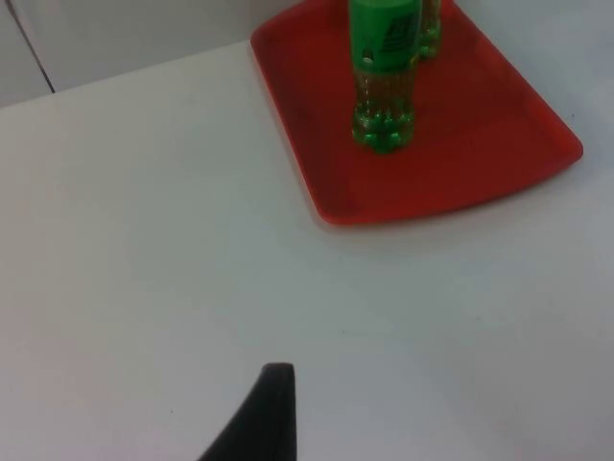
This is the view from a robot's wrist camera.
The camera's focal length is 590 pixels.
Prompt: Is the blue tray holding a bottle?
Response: The tray is red, not blue, and it does hold a green bottle.

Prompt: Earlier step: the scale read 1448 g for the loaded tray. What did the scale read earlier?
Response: 1448 g

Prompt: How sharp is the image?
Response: Slightly soft

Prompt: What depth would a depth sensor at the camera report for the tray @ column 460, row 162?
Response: Roughly 56.7 centimeters.

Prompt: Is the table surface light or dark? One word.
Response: Light

